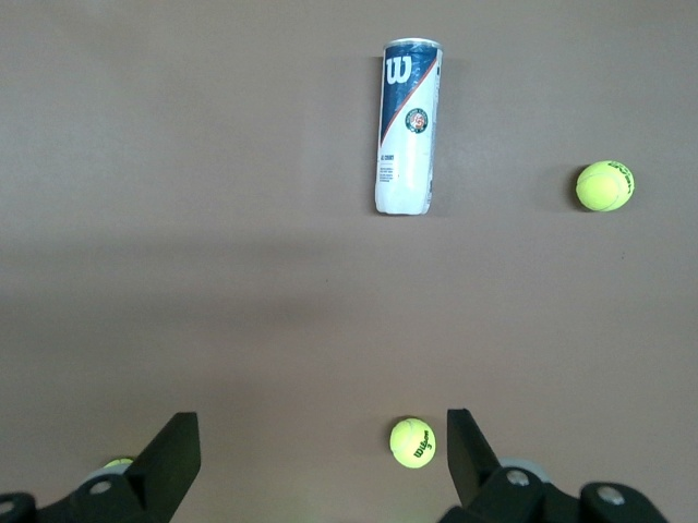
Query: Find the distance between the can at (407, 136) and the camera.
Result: 516 mm.
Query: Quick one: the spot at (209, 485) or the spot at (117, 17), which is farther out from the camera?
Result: The spot at (209, 485).
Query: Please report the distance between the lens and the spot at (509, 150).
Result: 588 mm.
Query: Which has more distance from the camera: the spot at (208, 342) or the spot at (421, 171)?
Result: The spot at (208, 342).
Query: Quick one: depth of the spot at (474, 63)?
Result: 570 mm.
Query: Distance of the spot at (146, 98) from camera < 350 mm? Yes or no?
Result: No.
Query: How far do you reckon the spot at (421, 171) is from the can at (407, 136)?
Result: 46 mm.
